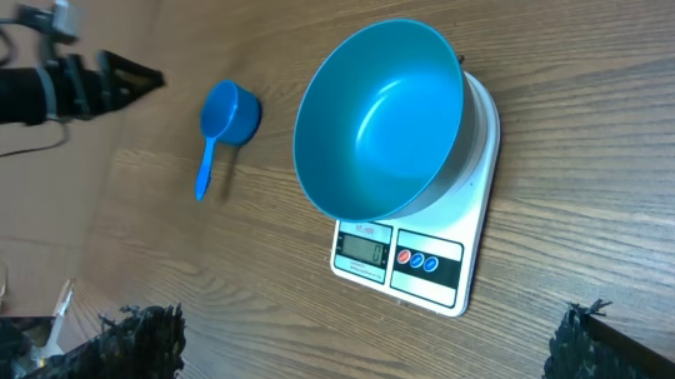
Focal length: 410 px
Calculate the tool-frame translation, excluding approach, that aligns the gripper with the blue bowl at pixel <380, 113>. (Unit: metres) 0.005 m right, 0.033 m down.
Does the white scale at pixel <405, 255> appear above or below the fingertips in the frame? Above.
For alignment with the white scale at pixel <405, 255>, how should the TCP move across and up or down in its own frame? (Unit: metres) 0.028 m right, 0.143 m down.
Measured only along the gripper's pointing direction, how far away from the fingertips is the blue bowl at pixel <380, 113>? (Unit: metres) 0.313 m.
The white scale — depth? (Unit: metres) 0.367 m.
